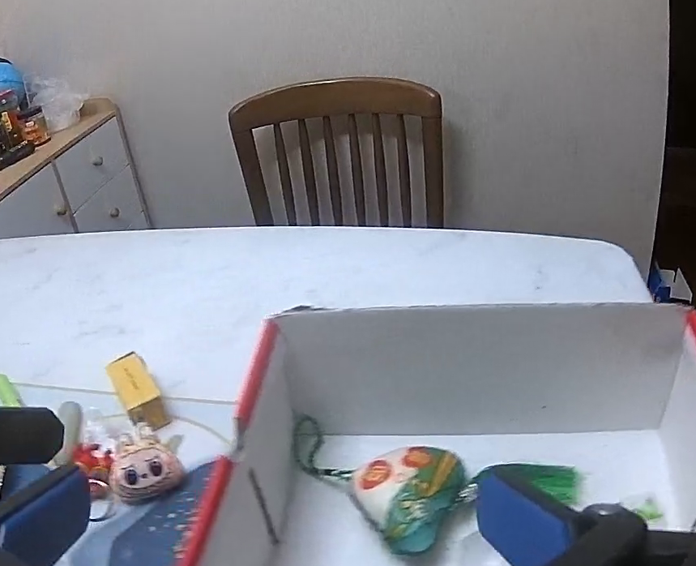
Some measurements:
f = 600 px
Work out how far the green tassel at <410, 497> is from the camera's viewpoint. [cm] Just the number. 33.2
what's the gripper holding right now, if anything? nothing, it looks empty
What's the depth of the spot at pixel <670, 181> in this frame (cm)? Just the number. 236.9
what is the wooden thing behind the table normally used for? it's a chair, used for sitting on.
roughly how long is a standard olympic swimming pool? 50 metres
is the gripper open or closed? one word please open
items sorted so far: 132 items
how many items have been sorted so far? 132 items
